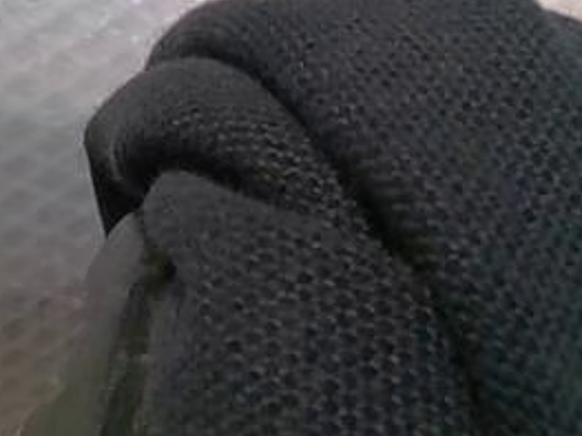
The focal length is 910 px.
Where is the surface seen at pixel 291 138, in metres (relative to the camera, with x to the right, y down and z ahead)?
(0.000, -0.006, 0.065)

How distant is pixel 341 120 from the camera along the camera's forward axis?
62mm

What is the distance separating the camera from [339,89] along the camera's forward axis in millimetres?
63

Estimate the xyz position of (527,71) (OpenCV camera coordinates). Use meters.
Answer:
(0.016, -0.010, 0.061)

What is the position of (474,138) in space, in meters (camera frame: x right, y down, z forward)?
(0.012, -0.005, 0.059)

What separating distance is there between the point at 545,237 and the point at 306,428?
19 millimetres

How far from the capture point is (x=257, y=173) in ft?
0.21

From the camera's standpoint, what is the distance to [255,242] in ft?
0.20

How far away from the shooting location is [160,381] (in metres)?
0.06

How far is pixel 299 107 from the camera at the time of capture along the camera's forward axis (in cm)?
6.5

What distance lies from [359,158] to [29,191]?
18.1cm

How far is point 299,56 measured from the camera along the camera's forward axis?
0.07 meters

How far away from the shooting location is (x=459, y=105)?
0.06 m

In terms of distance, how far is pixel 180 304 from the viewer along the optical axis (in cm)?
6.3

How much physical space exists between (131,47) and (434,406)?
179mm
